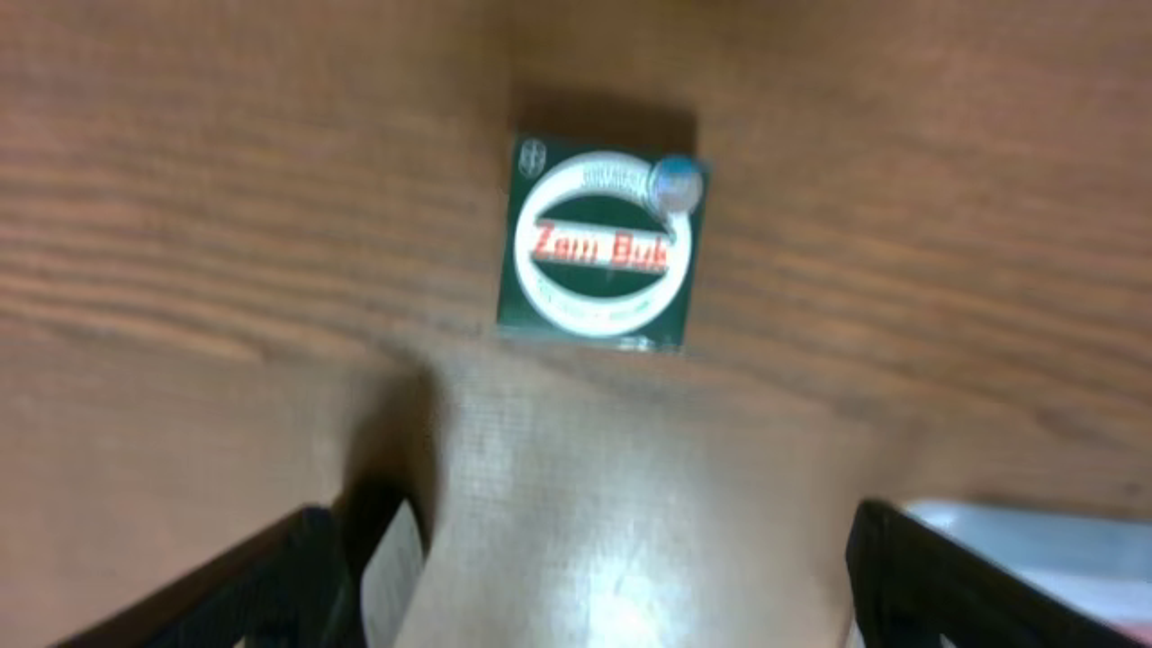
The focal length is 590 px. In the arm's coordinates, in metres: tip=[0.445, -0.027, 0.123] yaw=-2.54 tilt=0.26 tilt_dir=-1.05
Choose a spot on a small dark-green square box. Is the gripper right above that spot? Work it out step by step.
Small dark-green square box: at (603, 243)
Where the gripper would land: (571, 346)
Offset right in the picture ≈ 0.011 m
Offset up in the picture ≈ 0.041 m
Picture right, in the arm's axes = (cos(yaw), sin(yaw)) = (cos(-2.54), sin(-2.54)) = (-0.824, -0.566)
Picture up, in the arm's axes = (-sin(yaw), cos(yaw)) = (0.566, -0.824)
Move = offset right × picture right + offset up × picture up = 0.011 × (-0.824, -0.566) + 0.041 × (0.566, -0.824) = (0.014, -0.040) m
Target = tip + move = (0.445, -0.027) + (0.014, -0.040) = (0.459, -0.067) m
Length of the move = √(0.014² + (-0.040)²) = 0.042 m
Lined up (within 0.02 m)? 0.042 ≥ 0.02, so no
